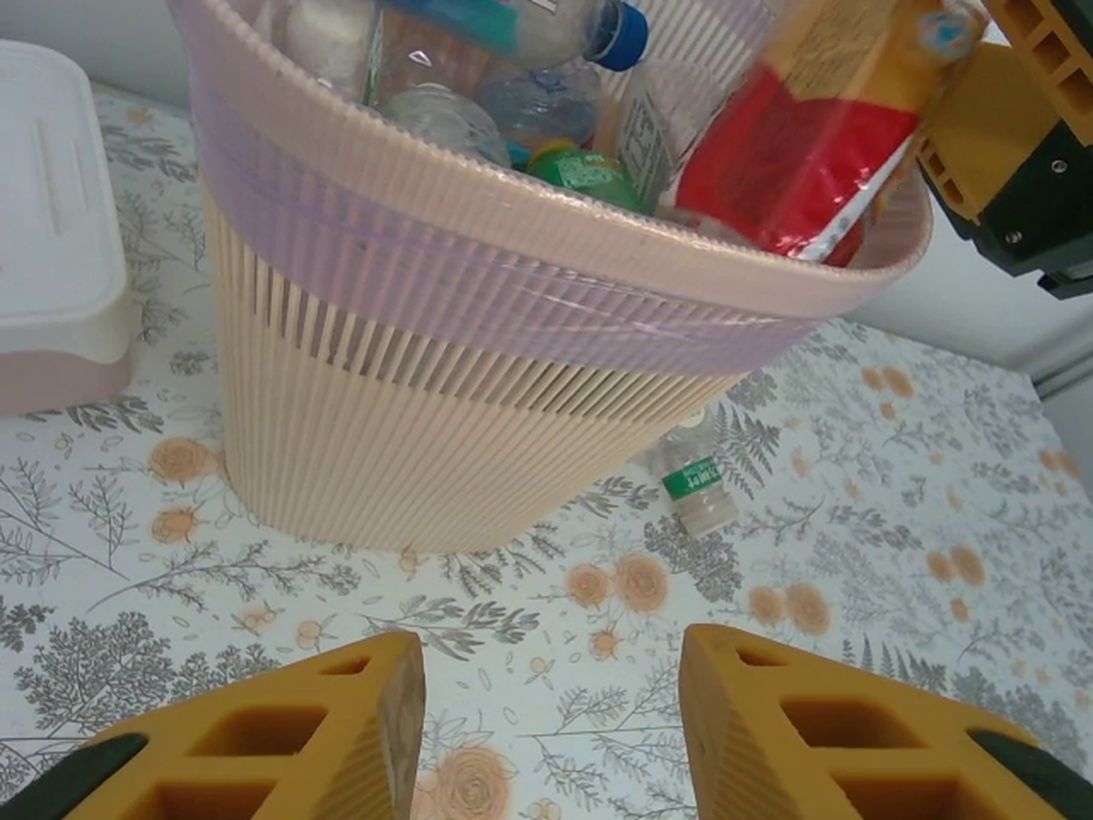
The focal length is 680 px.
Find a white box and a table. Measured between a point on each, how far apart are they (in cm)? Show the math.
White box: pixel (52, 222), depth ≈ 32.5 cm
Table: pixel (887, 513), depth ≈ 60.6 cm
Offset in the image plane ≈ 58.3 cm
Depth offset = 60.6 - 32.5 = 28.1 cm
Total distance = √(offset in the image plane² + depth offset²) = √(58.3² + 28.1²) = 64.7 cm
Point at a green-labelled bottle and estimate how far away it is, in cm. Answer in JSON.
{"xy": [697, 479], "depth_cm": 47.7}
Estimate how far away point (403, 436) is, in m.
0.261
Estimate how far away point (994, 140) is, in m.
0.223
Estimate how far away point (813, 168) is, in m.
0.185
